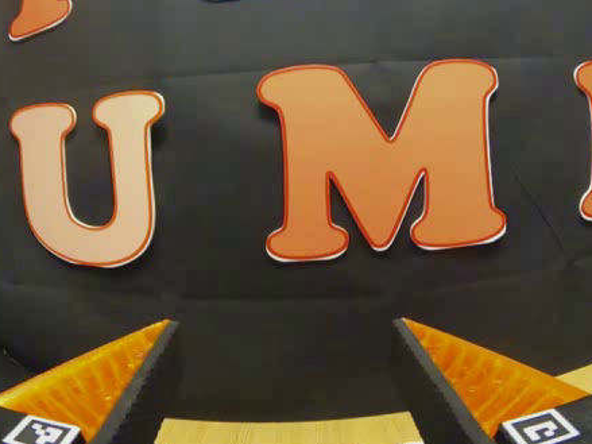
From the black cloth wall near (283, 293) to the spot at (147, 123) it is 38.6 centimeters.
Between the spot at (290, 309) and the spot at (86, 68), the distance is 59.9 centimeters.
From the lens, the black cloth wall near (283, 293) is about 69.9 centimeters away.
Going straight from the spot at (238, 269) to the spot at (157, 180) covers 21.1 centimeters.
The spot at (37, 124) lies at a distance from the spot at (119, 14) of about 28.3 centimeters.
The spot at (147, 123) is at a depth of 66.1 centimeters.
From the viewpoint of this photo, the spot at (290, 309) is 70.4 centimeters away.
The spot at (86, 68) is at a depth of 66.7 centimeters.
